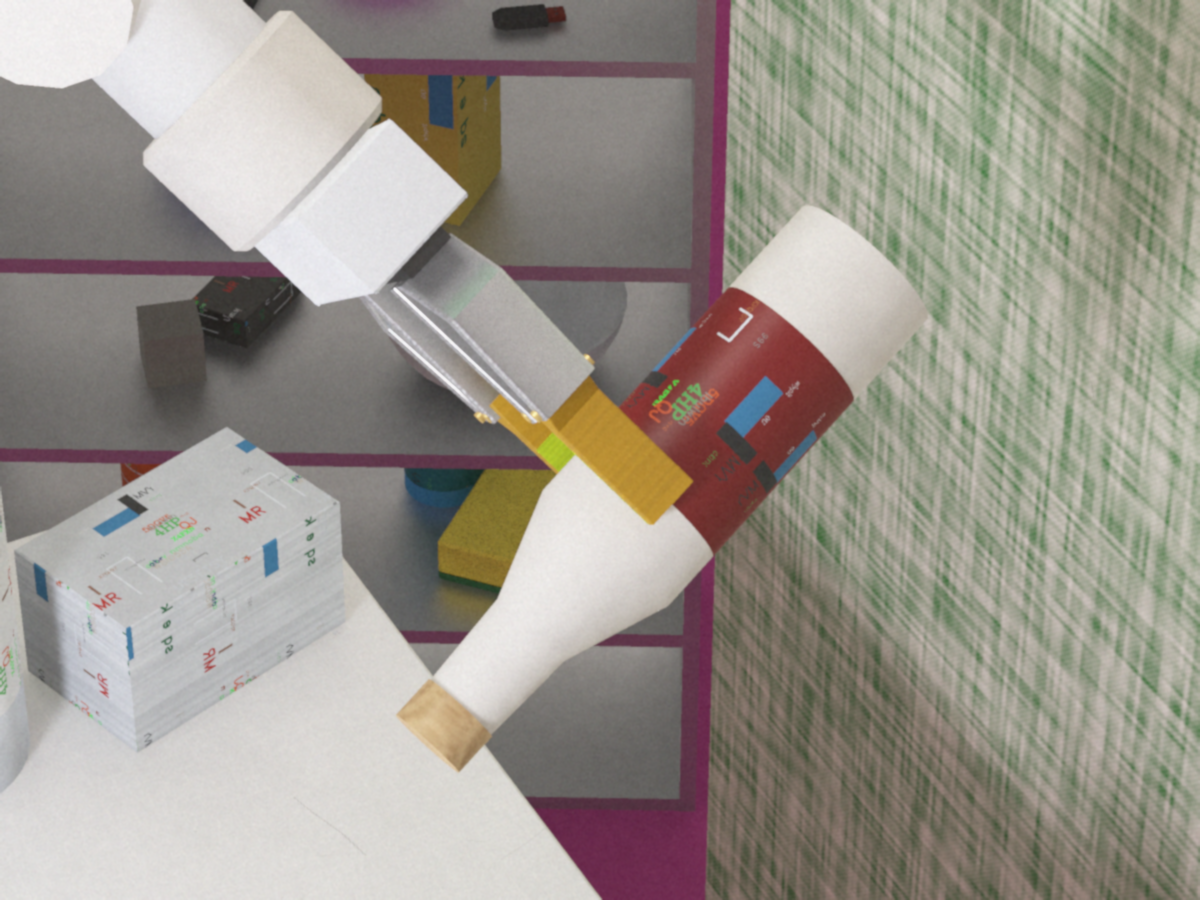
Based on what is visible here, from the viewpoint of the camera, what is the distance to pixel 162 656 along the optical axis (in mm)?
1665

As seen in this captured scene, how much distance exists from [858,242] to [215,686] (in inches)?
18.06

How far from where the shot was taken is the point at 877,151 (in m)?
1.75

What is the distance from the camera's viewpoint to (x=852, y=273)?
1.36 meters

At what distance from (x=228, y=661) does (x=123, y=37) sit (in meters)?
0.46

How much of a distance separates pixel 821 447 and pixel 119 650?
0.40 m

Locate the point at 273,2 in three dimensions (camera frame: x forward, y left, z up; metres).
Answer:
(2.527, 0.211, 0.289)

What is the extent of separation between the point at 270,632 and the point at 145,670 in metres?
0.07

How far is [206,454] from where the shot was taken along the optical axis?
5.678ft

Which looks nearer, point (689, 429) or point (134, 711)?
point (689, 429)

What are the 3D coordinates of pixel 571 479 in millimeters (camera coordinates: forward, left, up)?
(1359, 10, -10)

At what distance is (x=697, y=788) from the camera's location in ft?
9.52

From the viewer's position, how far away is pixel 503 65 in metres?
2.48

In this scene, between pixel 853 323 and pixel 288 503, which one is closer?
pixel 853 323

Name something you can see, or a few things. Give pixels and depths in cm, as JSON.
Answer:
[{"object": "bottle", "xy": [711, 428], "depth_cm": 135.2}]

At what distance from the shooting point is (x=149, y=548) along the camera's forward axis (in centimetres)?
168.0

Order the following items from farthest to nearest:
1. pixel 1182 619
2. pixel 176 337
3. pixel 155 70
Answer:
1. pixel 176 337
2. pixel 1182 619
3. pixel 155 70

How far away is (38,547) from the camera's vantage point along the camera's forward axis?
1.68 meters
